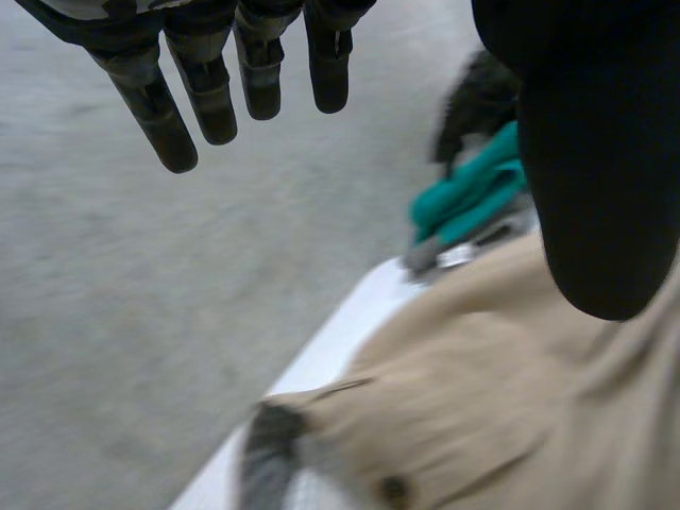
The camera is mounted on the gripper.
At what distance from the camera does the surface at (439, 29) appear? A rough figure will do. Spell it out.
one thousand eight hundred fifty millimetres
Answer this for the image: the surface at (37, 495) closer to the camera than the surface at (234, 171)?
yes
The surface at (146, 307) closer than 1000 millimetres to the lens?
yes
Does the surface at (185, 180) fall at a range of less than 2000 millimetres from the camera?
yes
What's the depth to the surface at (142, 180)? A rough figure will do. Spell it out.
seven hundred eleven millimetres
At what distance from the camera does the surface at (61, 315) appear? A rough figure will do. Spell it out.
five hundred sixty-eight millimetres
